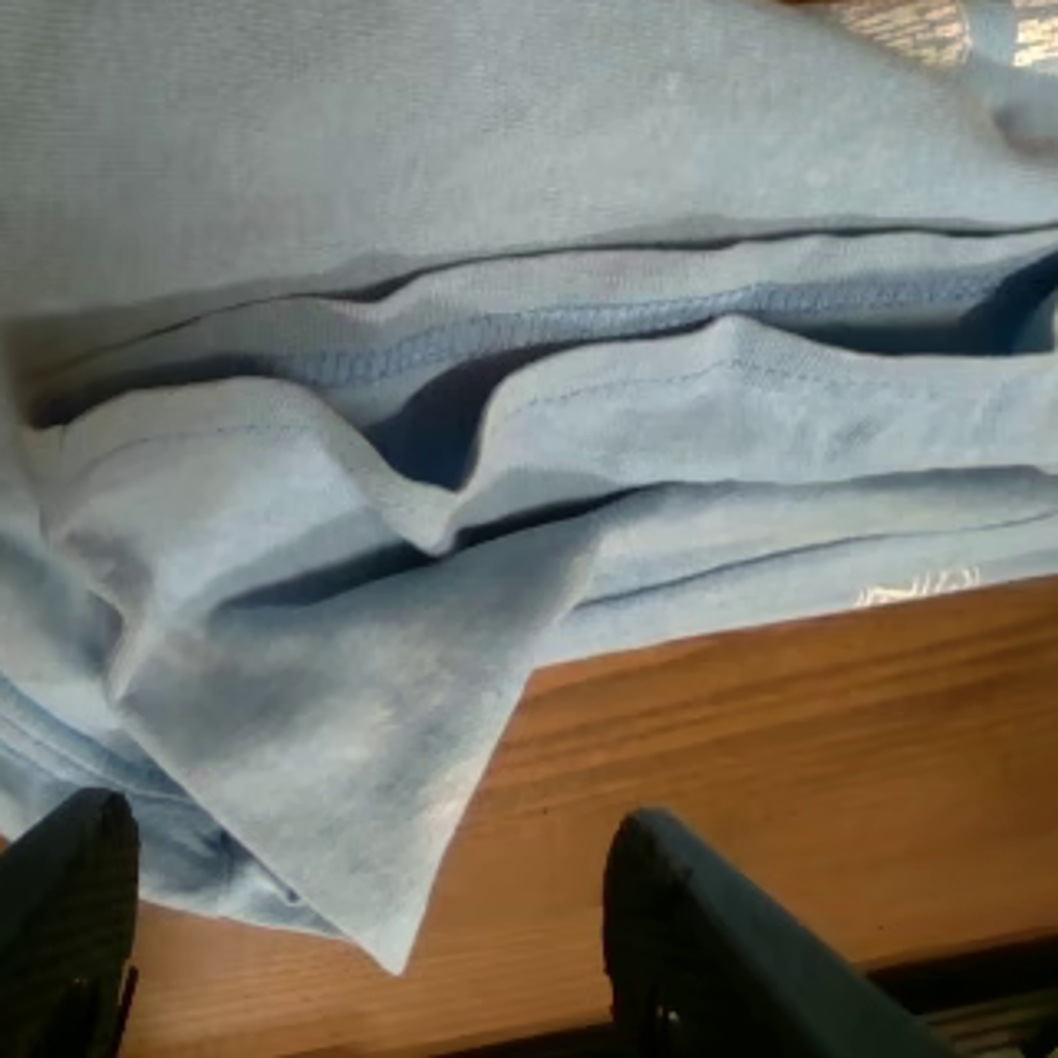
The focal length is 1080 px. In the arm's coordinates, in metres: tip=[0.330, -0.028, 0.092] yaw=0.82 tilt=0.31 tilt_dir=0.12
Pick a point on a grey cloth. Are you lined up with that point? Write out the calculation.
Grey cloth: pixel (314, 318)
Going straight down, the gripper lands at: (256, 409)
Gap right in the picture ≈ 0.009 m
Gap up in the picture ≈ 0.007 m
Picture right, in the arm's axes = (cos(yaw), sin(yaw)) = (cos(0.82), sin(0.82)) = (0.682, 0.731)
Picture up, in the arm's axes = (-sin(yaw), cos(yaw)) = (-0.731, 0.682)
Move = gap right × picture right + gap up × picture up = 0.009 × (0.682, 0.731) + 0.007 × (-0.731, 0.682) = (0.001, 0.011) m
New position = tip + move = (0.330, -0.028) + (0.001, 0.011) = (0.331, -0.017) m
Distance to move = √(0.001² + 0.011²) = 0.011 m
Lined up (within 0.02 m)? 0.011 < 0.02, so yes
